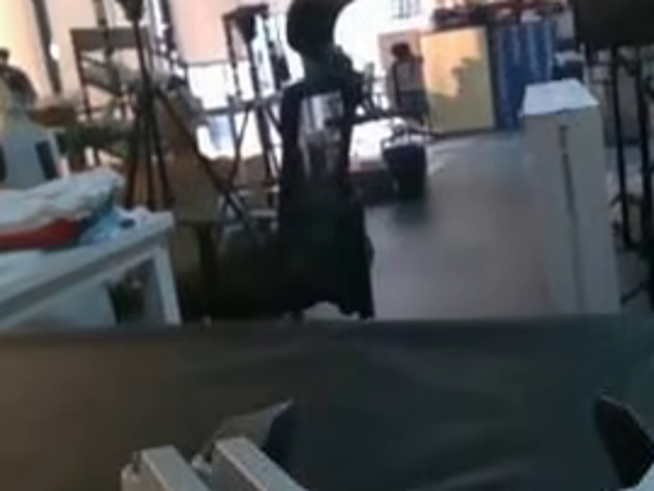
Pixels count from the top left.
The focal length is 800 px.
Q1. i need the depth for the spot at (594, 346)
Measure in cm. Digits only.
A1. 55.2

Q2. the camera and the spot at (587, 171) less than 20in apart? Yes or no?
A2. no

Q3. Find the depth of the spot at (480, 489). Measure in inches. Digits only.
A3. 16.1

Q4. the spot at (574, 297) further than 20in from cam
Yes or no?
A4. yes

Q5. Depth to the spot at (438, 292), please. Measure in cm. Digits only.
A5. 333.6

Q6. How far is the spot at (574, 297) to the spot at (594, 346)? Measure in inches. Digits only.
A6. 28.4

